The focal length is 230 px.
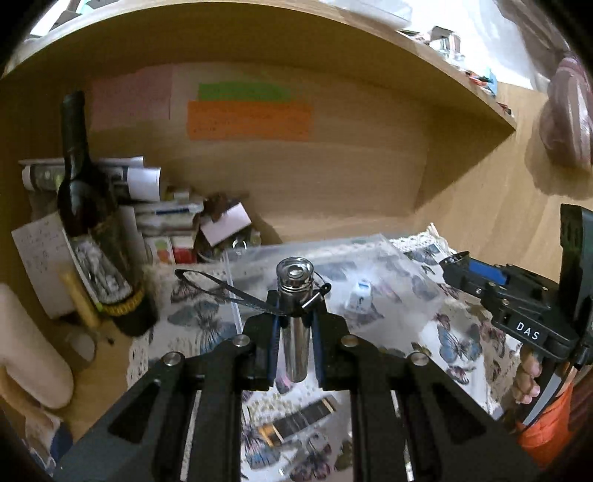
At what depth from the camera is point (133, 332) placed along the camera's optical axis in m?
0.219

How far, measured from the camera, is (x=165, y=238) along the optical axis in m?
0.257

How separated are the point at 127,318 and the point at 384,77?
0.476 metres

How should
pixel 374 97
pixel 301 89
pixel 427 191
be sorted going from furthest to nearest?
pixel 427 191 > pixel 374 97 > pixel 301 89

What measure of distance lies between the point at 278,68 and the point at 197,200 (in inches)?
9.40

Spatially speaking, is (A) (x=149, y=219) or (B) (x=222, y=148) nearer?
(A) (x=149, y=219)

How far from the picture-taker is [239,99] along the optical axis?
0.294 meters

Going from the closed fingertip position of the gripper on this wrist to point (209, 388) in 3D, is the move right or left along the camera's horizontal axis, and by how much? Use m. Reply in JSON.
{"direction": "left", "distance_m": 0.027}

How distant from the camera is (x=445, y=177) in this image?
1.404ft

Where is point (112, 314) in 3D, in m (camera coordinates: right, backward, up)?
(-0.216, -0.192, -0.088)

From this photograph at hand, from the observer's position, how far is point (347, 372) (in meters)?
0.070

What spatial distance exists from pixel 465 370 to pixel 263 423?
10.80 inches

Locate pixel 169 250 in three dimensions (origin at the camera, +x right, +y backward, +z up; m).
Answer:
(-0.168, -0.268, -0.014)

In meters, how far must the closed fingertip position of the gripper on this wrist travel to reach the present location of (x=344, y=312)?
0.203

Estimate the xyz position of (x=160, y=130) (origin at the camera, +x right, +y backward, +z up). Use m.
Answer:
(-0.209, -0.275, 0.167)

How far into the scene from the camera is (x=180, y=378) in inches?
2.36

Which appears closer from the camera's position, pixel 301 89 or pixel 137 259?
pixel 137 259

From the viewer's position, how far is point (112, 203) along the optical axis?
16.9 centimetres

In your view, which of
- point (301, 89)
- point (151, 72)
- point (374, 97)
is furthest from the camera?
point (374, 97)

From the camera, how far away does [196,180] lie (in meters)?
0.340

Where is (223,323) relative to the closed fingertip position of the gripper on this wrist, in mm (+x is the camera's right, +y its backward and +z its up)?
(-93, -134, -71)

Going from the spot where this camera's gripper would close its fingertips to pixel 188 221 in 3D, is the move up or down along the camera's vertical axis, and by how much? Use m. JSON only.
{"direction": "up", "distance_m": 0.057}

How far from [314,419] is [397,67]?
0.387 meters

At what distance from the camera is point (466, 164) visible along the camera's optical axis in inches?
14.43

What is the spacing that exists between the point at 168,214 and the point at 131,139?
0.522 feet

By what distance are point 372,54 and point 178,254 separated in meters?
0.337
